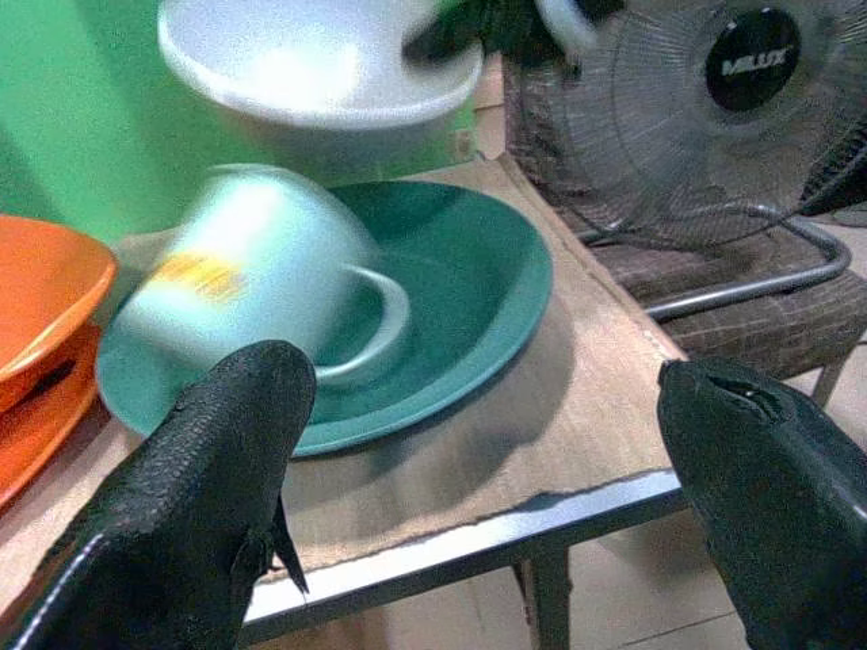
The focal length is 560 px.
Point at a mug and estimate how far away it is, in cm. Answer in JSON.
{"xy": [268, 260], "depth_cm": 21.6}
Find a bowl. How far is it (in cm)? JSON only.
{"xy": [312, 75], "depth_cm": 33.9}
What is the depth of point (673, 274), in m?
0.721
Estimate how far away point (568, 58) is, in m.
0.244
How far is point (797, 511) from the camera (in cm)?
6.6
